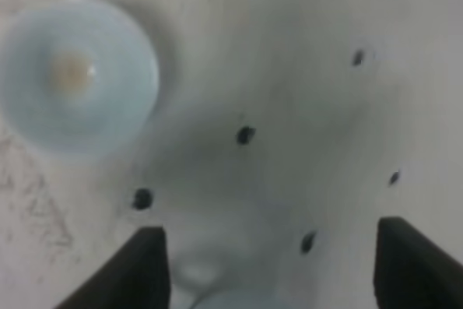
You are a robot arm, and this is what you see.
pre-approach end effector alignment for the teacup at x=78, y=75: 0.076 m left, then 0.017 m up
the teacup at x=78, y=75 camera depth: 0.198 m
